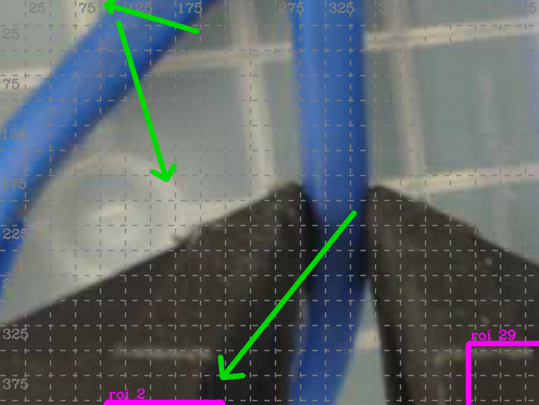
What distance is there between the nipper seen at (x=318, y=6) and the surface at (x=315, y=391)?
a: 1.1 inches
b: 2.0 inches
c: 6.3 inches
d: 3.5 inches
b: 2.0 inches
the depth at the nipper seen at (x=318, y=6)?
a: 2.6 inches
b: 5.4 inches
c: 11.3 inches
b: 5.4 inches
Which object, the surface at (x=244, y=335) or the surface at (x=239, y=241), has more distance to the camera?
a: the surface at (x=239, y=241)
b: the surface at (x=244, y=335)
a: the surface at (x=239, y=241)
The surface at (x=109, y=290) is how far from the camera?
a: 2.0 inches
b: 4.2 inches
b: 4.2 inches
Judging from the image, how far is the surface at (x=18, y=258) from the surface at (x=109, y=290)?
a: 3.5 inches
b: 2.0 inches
a: 3.5 inches
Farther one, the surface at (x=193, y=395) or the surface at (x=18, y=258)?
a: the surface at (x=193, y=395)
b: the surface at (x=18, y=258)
b: the surface at (x=18, y=258)
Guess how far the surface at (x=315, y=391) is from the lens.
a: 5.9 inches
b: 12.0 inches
a: 5.9 inches
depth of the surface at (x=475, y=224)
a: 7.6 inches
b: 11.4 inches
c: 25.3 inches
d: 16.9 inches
a: 7.6 inches
